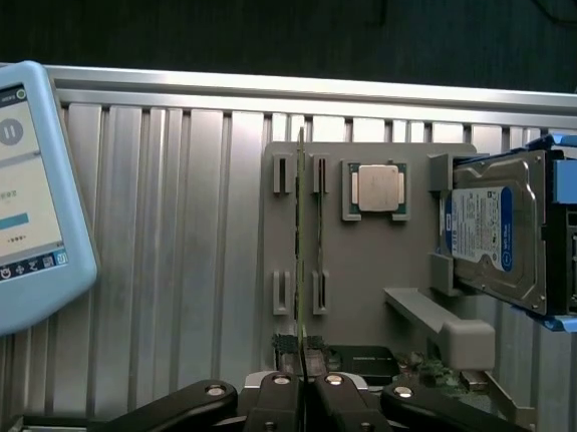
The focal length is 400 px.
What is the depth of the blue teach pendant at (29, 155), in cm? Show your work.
Actual size ≈ 23.2 cm
Endpoints: (29, 61), (29, 327)
Size in pixels = 327 - 61 = 266 px
Depth = focal length * actual size / size in pixels = 400 * 23.2 / 266 = 34.9 cm
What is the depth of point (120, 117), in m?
0.385
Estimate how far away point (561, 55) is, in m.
1.278
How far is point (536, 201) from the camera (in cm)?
24.2
